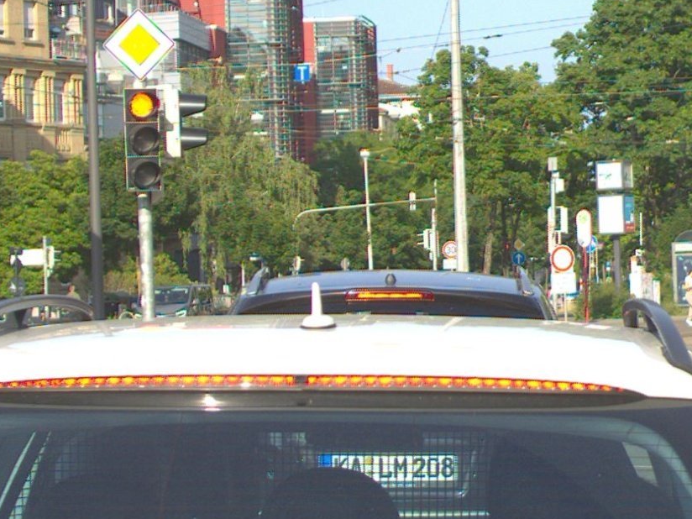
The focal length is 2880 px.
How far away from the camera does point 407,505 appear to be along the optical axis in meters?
3.61

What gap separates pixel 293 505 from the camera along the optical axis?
3569mm

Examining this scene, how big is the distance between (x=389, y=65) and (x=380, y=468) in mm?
51360

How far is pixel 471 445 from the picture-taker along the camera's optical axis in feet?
12.1

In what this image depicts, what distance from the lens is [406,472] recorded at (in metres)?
3.70

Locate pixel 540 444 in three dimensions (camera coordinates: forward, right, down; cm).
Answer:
(366, 25, 24)

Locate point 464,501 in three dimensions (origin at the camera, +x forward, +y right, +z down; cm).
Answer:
(345, 14, 29)

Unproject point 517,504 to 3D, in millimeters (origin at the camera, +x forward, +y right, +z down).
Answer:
(3505, 209, 297)

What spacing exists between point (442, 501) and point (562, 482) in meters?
0.33

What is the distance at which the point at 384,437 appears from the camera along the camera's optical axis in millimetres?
3678

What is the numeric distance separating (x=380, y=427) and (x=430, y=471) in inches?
5.5

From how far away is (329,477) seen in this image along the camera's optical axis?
3.47 metres

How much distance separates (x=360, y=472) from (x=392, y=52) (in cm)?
5143

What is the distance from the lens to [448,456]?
3524 mm

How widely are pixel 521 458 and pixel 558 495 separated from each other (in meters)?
0.23

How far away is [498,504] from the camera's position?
362 centimetres

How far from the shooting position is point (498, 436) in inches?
144
